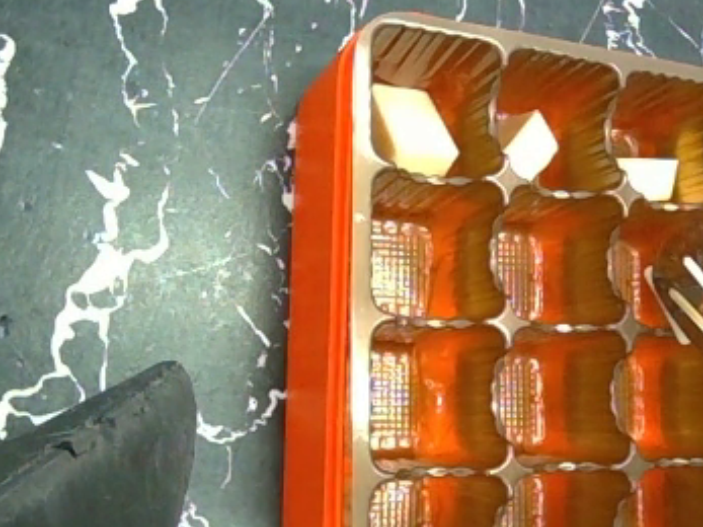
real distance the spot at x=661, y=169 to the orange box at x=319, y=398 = 14.6 cm.
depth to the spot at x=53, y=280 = 27.9 cm.
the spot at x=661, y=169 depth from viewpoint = 30.1 cm.
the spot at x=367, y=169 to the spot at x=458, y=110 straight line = 5.2 cm.
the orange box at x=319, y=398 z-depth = 26.1 cm.
